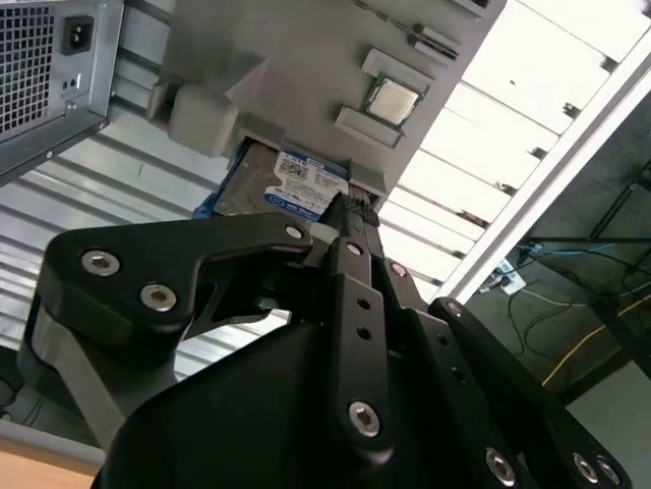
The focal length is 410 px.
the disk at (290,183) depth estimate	11.0 inches
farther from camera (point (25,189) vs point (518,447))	point (25,189)
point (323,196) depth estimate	11.4 inches
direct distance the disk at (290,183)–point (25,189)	11.5 inches
